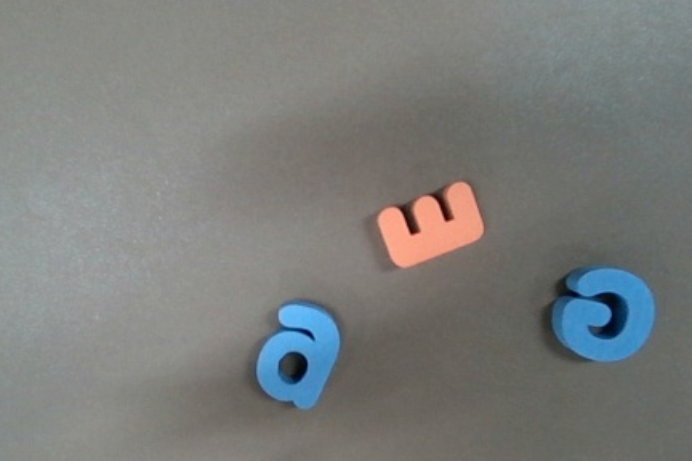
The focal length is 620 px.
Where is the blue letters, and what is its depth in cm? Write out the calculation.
Pixel: (298, 352)
Opposite edges: (278, 399), (320, 307)
Apparent size = √((320 - 278)² + (399 - 307)²) = 101 px
Physical size ≈ 3.4 cm
Depth = focal length × physical size / apparent size = 620 × 3.4 / 101 = 20.9 cm
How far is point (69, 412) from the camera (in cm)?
21.5
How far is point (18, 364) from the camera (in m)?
0.212
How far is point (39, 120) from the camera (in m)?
0.201
